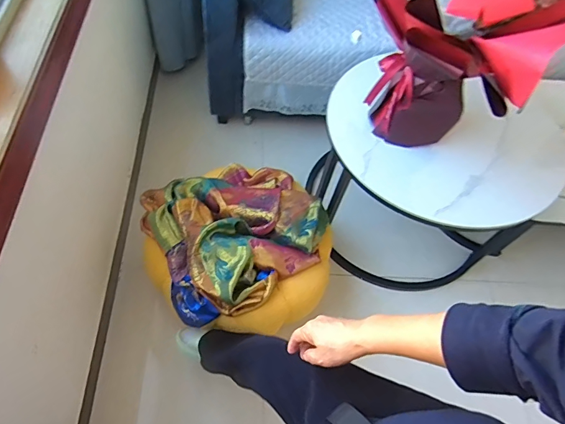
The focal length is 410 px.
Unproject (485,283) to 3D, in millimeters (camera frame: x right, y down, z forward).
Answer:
(749, 275, 1641)

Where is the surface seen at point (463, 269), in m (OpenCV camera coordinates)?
(0.673, 0.223, 1.648)

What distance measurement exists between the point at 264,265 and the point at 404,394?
25.76 inches

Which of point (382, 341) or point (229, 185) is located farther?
point (229, 185)

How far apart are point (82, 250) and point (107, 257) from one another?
0.338 feet

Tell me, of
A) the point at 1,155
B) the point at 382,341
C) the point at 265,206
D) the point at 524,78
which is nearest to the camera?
the point at 382,341

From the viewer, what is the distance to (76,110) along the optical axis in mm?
1350

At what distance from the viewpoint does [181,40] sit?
6.415 ft

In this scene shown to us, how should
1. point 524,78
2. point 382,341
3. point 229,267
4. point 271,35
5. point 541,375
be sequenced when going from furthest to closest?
point 271,35 → point 229,267 → point 524,78 → point 382,341 → point 541,375

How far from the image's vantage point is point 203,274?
3.551ft

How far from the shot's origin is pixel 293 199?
50.04 inches

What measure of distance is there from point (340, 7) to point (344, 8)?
0.055 feet

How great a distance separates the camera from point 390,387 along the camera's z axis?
22.39 inches

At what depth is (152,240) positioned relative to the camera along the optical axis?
1185 mm

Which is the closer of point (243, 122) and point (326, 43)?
point (326, 43)

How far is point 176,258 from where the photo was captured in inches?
44.10

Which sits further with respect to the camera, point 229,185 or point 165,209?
point 229,185

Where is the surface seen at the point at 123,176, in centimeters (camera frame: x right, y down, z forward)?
(-61.0, -13.2, 152.6)

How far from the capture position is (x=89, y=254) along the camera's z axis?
50.82 inches

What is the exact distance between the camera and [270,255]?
1165 millimetres

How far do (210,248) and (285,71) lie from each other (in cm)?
83.3

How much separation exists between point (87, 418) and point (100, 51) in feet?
4.112

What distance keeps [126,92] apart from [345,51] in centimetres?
85.8
